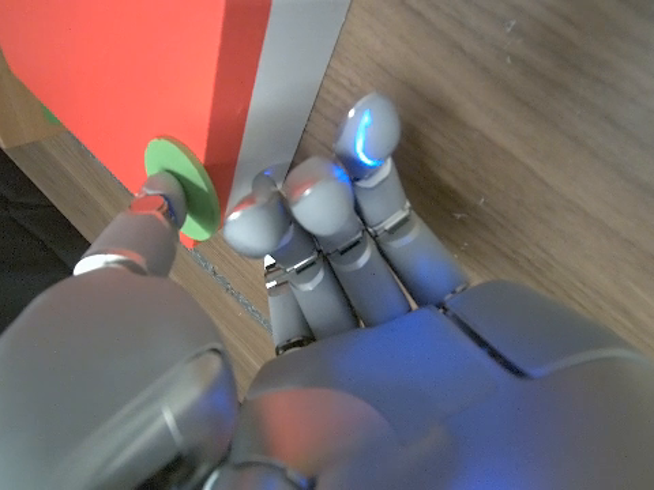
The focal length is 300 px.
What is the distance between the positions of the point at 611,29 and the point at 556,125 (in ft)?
0.096

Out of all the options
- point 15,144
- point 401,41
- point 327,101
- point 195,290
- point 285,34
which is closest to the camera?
point 285,34

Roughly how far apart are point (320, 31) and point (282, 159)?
0.213 ft

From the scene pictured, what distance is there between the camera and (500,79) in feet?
0.425

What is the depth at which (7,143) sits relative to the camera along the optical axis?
231 millimetres

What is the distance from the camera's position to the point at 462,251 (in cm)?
17.2

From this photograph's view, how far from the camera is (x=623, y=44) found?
0.360ft

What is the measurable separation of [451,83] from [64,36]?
0.179 m

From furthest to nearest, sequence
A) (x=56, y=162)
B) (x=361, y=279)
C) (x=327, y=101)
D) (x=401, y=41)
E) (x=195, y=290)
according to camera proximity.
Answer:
(x=56, y=162) → (x=195, y=290) → (x=327, y=101) → (x=401, y=41) → (x=361, y=279)

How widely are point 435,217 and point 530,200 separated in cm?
4.2

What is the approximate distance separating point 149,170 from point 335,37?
10.8 centimetres

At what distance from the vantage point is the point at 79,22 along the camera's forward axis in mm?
125

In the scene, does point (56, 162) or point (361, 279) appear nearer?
point (361, 279)

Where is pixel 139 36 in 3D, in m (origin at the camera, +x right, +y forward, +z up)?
(-0.071, 0.110, 0.072)

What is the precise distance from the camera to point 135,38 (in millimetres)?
112

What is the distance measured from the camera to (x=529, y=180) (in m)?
0.141

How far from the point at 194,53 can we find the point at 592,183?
0.158 metres

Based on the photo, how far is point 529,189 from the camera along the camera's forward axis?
0.143 metres

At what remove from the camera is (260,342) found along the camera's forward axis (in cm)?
35.4

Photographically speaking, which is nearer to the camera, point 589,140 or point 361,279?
point 361,279

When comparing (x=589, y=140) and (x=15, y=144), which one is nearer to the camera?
(x=589, y=140)

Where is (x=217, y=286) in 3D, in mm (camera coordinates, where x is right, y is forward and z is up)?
(-129, 344, -45)

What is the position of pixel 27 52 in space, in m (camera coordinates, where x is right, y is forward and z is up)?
(-0.167, 0.159, 0.099)
